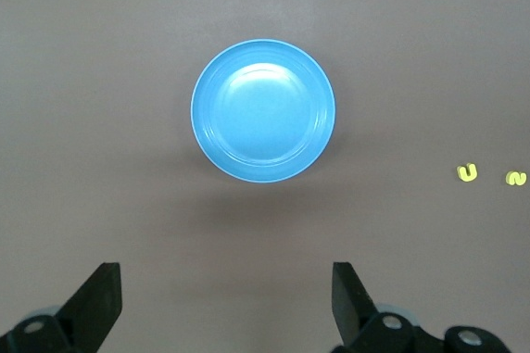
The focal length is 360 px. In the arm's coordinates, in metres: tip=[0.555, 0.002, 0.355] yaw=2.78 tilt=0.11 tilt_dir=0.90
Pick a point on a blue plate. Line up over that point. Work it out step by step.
Blue plate: pixel (263, 113)
Going straight down, the gripper lands at: (251, 131)
Gap right in the picture ≈ 0.018 m
Gap up in the picture ≈ 0.025 m
Picture right, in the arm's axes = (cos(yaw), sin(yaw)) = (cos(2.78), sin(2.78)) = (-0.935, 0.354)
Picture up, in the arm's axes = (-sin(yaw), cos(yaw)) = (-0.354, -0.935)
Move = gap right × picture right + gap up × picture up = 0.018 × (-0.935, 0.354) + 0.025 × (-0.354, -0.935) = (-0.026, -0.017) m
Goal = tip + move = (0.555, 0.002) + (-0.026, -0.017) = (0.529, -0.015) m
Distance to move = √((-0.026)² + (-0.017)²) = 0.031 m
Lined up before the move (within 0.02 m)? 0.031 ≥ 0.02, so no
